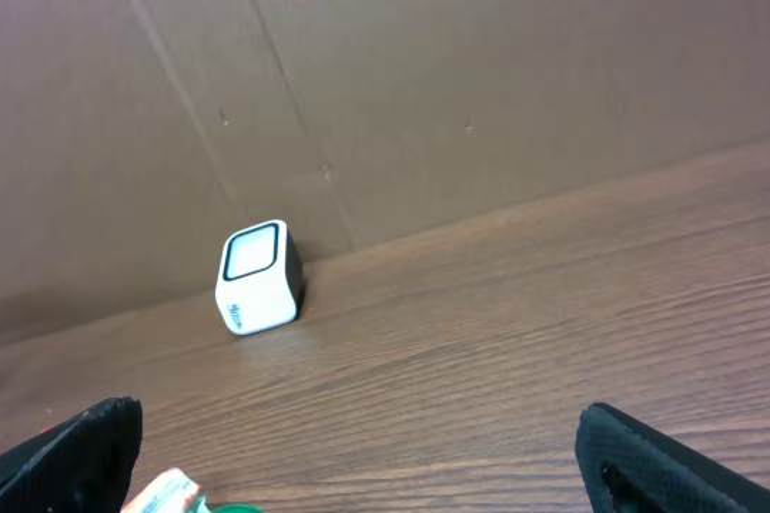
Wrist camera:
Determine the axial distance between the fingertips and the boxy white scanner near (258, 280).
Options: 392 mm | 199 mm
392 mm
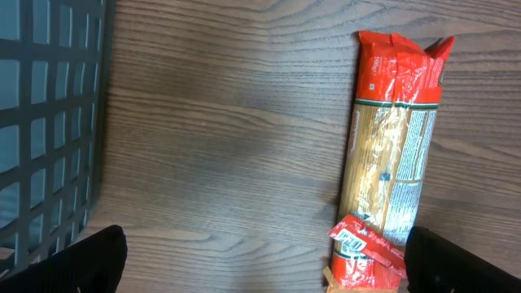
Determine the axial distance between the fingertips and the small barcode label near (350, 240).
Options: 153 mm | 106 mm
153 mm
